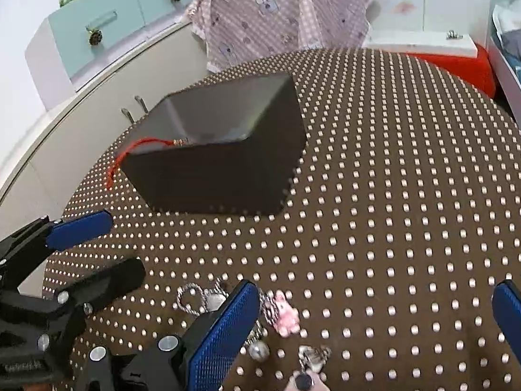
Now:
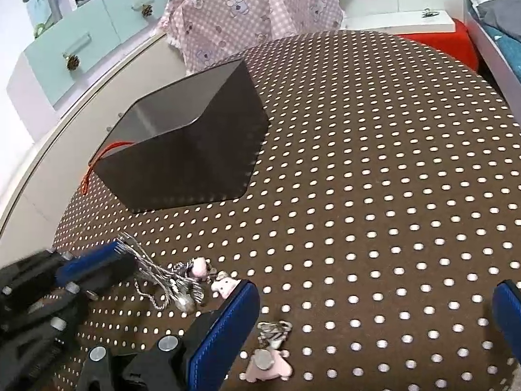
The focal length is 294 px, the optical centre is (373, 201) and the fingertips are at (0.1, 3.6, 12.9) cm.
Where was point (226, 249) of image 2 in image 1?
[261, 267]
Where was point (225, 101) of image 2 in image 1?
[272, 118]
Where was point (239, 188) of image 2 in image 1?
[276, 206]
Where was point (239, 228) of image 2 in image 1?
[276, 248]
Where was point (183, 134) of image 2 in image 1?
[231, 147]
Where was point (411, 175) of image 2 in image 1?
[430, 202]
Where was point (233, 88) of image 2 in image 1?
[279, 106]
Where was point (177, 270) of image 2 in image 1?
[207, 282]
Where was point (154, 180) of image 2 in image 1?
[187, 186]
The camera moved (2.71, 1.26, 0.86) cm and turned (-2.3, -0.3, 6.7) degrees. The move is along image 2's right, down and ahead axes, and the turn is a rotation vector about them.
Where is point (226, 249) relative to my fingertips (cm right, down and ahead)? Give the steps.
Same point in image 1: (261, 267)
Lens distortion: too large to triangulate
Depth by eye ~ 16.5 cm
Right of the camera ~ -9.2 cm
Down from the camera ~ 2.9 cm
From the fingertips = (right, down, depth) - fingertips = (-9.2, 2.9, 16.5) - (0.1, 3.6, 12.9) = (-9.3, -0.7, 3.6) cm
Is that point where the fingertips would close? no
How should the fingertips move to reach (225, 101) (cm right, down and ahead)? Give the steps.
Same point in image 1: (272, 118)
Lens distortion: too large to triangulate
Depth by eye ~ 17.0 cm
Right of the camera ~ -9.9 cm
Down from the camera ~ -6.7 cm
From the fingertips = (right, down, depth) - fingertips = (-9.9, -6.7, 17.0) - (0.1, 3.6, 12.9) = (-10.0, -10.3, 4.1) cm
Is that point where the fingertips would close? no
